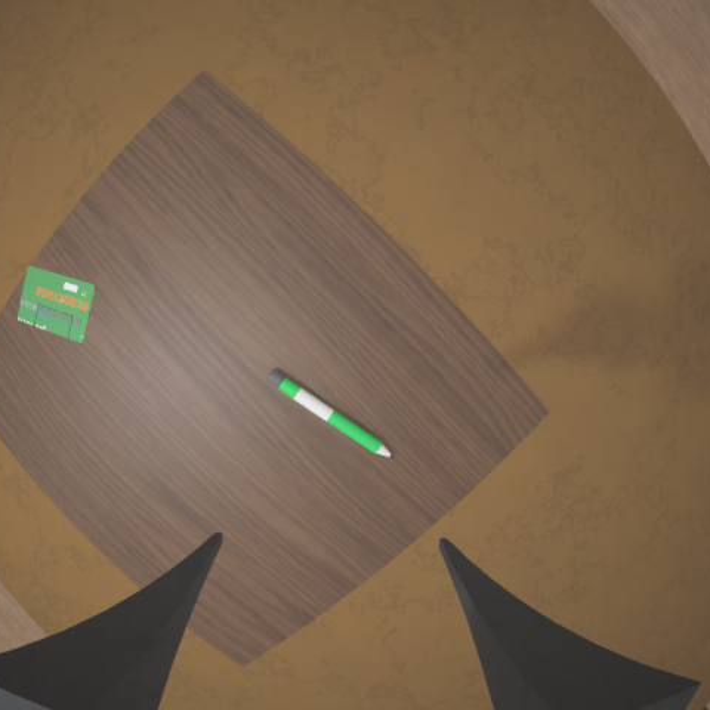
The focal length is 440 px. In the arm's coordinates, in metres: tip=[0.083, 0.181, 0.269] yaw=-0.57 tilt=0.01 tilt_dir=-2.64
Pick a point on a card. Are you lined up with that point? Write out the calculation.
Card: pixel (56, 303)
Where the gripper would land: (335, 408)
Gap right in the picture ≈ -0.258 m
Gap up in the picture ≈ 0.085 m
Picture right, in the arm's axes = (cos(yaw), sin(yaw)) = (cos(-0.57), sin(-0.57)) = (0.842, -0.540)
Picture up, in the arm's axes = (-sin(yaw), cos(yaw)) = (0.540, 0.842)
Move = gap right × picture right + gap up × picture up = -0.258 × (0.842, -0.540) + 0.085 × (0.540, 0.842) = (-0.171, 0.211) m
Goal = tip + move = (0.083, 0.181) + (-0.171, 0.211) = (-0.088, 0.392) m
Distance to move = √((-0.171)² + 0.211²) = 0.272 m
Lined up (within 0.02 m)? 0.272 ≥ 0.02, so no
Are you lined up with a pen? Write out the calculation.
Pen: pixel (327, 413)
Where the gripper would land: (335, 408)
Gap right in the picture ≈ -0.006 m
Gap up in the picture ≈ -0.002 m
Picture right, in the arm's axes = (cos(yaw), sin(yaw)) = (cos(-0.57), sin(-0.57)) = (0.842, -0.540)
Picture up, in the arm's axes = (-sin(yaw), cos(yaw)) = (0.540, 0.842)
Move = gap right × picture right + gap up × picture up = -0.006 × (0.842, -0.540) + (-0.002) × (0.540, 0.842) = (-0.006, 0.002) m
Goal = tip + move = (0.083, 0.181) + (-0.006, 0.002) = (0.077, 0.183) m
Distance to move = √((-0.006)² + 0.002²) = 0.006 m
Lined up (within 0.02 m)? 0.006 < 0.02, so yes
